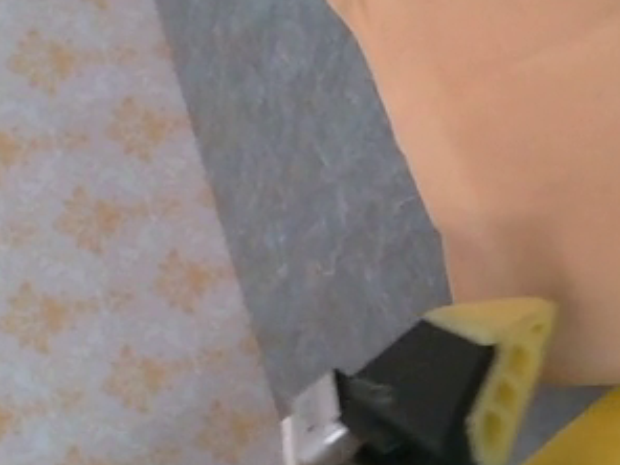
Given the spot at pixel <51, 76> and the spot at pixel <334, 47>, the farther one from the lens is the spot at pixel <51, 76>.
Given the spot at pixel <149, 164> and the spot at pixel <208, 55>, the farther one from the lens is the spot at pixel <149, 164>.
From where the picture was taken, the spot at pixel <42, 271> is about 28.6 inches away.
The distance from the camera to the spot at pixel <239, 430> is 29.6 inches.
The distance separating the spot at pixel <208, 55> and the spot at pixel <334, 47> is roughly 8.4 inches.
